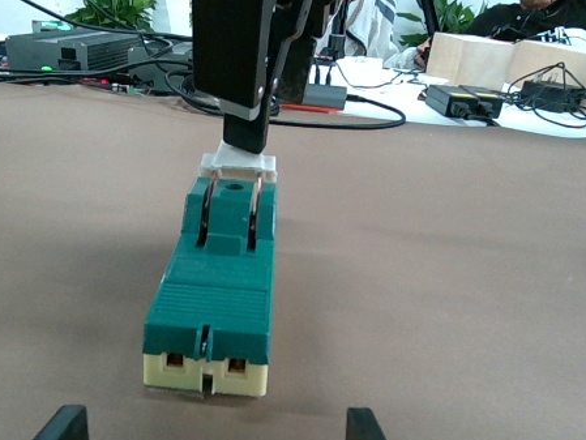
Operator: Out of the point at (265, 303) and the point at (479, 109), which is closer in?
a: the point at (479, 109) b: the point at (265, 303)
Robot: b
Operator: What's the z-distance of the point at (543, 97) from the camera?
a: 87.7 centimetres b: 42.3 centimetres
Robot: a
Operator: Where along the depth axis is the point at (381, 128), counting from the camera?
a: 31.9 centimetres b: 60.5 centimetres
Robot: b
